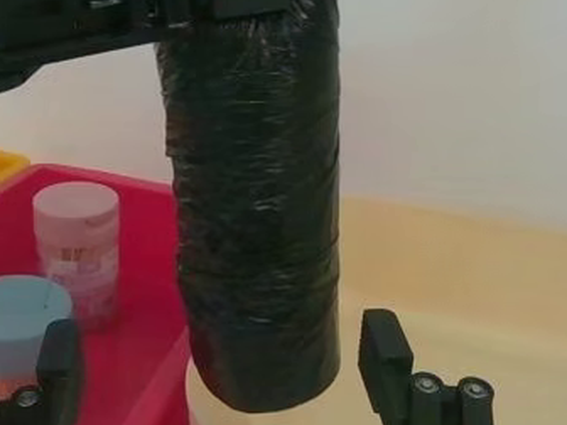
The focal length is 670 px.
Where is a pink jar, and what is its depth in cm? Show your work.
Position in the image: (78, 220)
Opposite edges: (39, 255), (117, 255)
Apparent size = 117 - 39 = 78 px
True size ~ 4.5 cm
Distance = focal length * true size / apparent size = 670 * 4.5 / 78 = 38.7 cm
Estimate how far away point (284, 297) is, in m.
0.177
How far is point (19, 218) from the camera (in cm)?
45.2
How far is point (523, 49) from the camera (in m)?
0.419
